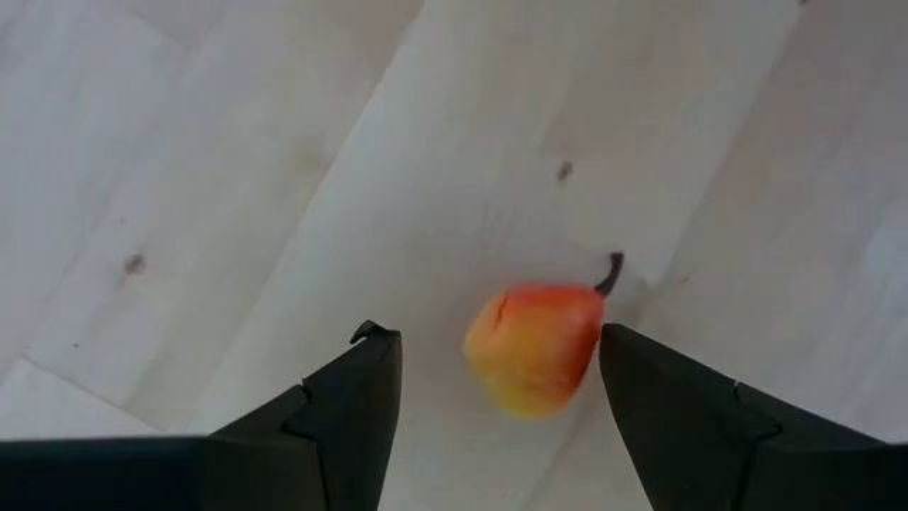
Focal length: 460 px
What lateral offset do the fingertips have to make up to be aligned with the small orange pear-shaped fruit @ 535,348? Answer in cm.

Right by 0.8 cm.

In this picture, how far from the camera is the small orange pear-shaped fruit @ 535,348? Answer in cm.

10.4 cm.

